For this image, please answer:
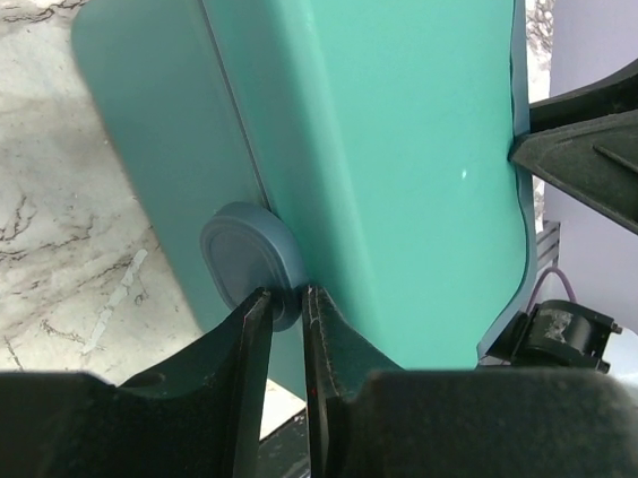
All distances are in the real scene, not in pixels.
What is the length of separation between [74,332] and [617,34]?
72.7 cm

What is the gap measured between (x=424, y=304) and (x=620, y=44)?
63.6 cm

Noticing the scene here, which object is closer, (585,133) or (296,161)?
(296,161)

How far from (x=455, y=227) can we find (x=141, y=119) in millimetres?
137

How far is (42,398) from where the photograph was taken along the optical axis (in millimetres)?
32

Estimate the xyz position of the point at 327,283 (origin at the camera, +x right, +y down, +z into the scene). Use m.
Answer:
(0.003, 0.014, 0.145)

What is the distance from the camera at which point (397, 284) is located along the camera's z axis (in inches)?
6.13

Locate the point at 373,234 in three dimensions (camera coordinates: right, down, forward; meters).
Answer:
(0.017, -0.001, 0.141)

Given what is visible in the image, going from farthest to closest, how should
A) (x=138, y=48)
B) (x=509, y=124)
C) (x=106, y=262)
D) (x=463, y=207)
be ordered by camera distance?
(x=106, y=262)
(x=509, y=124)
(x=463, y=207)
(x=138, y=48)

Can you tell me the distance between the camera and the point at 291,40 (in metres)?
0.110

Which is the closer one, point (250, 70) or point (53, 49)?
point (250, 70)

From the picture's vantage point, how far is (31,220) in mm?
206

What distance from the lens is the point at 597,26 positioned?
0.614 m

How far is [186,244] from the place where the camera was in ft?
0.722

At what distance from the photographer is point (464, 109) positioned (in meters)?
0.170

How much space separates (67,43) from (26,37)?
0.017 m

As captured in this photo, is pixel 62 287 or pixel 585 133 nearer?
pixel 585 133

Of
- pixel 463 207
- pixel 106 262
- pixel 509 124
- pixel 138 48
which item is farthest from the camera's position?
pixel 106 262

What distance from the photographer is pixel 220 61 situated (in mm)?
126

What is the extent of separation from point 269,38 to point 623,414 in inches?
4.21

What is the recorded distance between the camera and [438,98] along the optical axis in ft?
0.511

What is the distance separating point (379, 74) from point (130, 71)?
10.1 centimetres

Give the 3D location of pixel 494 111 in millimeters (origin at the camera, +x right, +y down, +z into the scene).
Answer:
(75, -54, 189)
